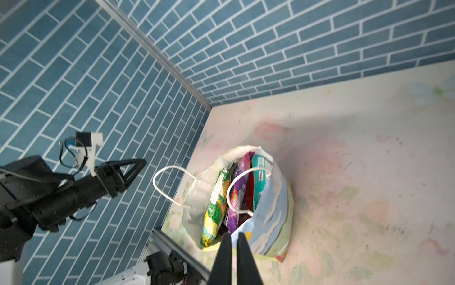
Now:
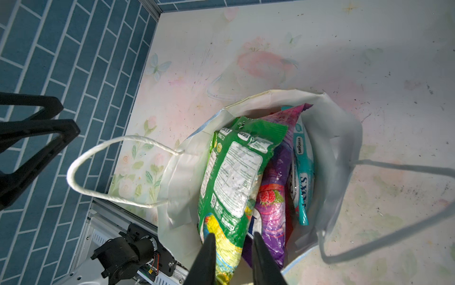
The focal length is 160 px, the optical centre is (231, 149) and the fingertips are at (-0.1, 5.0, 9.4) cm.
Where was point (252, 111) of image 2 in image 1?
[239, 158]
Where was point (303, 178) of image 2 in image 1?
[261, 194]
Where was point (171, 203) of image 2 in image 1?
[191, 208]
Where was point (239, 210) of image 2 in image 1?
[215, 201]
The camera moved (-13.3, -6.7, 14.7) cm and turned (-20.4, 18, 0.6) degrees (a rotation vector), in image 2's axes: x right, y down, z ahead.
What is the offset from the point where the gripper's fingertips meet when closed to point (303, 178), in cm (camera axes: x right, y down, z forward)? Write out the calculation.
Match in image 1: (261, 194)
Lens distortion: small
With the camera's turn undone = (261, 194) rotated by (20.4, -18, -0.6) degrees = (210, 135)
Parallax in x = 210 - 303 = -93 px
Pixels from centre = 210 - 231 = -21 px
Depth = (focal length * move right - pixels from centre * move ahead) / parallax = (160 * (-13.3) - (-21) * 14.7) / (-93) = (-2128 - (-308.7)) / (-93) = -1819.3 / (-93) = 19.6 cm
Right of the camera ≈ 8.9 cm
Down from the camera ≈ 3.3 cm
Offset = (right, down, depth) - fingertips = (8.9, 3.3, 19.6) - (-0.1, 5.0, 9.4) = (9.0, -1.7, 10.2) cm
Would the fingertips close on that exact spot? no
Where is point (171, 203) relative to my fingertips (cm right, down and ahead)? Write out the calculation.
Match in image 1: (191, 208)
Lens distortion: small, but non-square pixels can throw off triangulation
Estimated depth ≈ 20.9 cm
Right of the camera ≈ -7.7 cm
Down from the camera ≈ 6.6 cm
Offset = (right, down, depth) - fingertips = (-7.7, 6.6, 20.9) - (-0.1, 5.0, 9.4) = (-7.6, 1.6, 11.5) cm
Would the fingertips close on that exact spot? no
